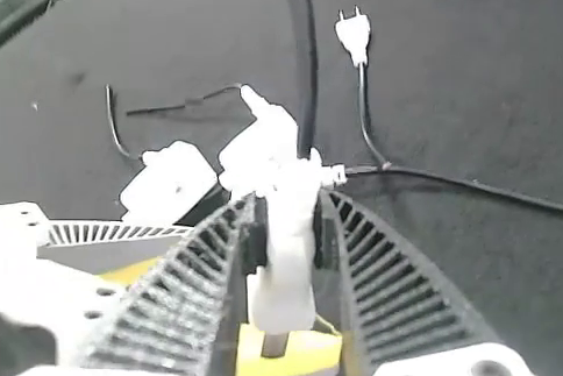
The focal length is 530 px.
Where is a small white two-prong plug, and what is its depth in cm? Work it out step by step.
Pixel: (353, 30)
Edges: (337, 37), (369, 37)
Apparent size = 369 - 337 = 32 px
Real size: about 2.5 cm
Distance from the camera = focal length * real size / apparent size = 530 * 2.5 / 32 = 41.4 cm
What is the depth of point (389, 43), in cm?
37.7
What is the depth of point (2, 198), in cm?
40.8
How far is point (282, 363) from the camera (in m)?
0.149
